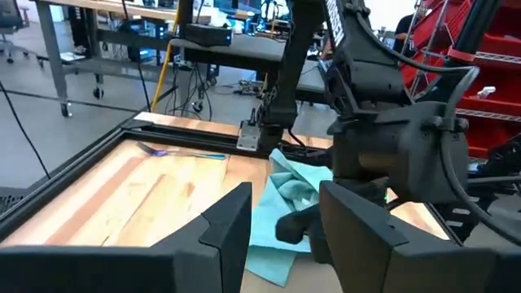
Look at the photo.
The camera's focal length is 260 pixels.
Q: Which way, and how far, should the hand shift sideways to be centered on the light blue napkin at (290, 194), in cm?
A: 4.1 cm right
Q: What is the projected distance from the fingertips to the light blue napkin along the approach direction, in cm?
A: 34.7 cm
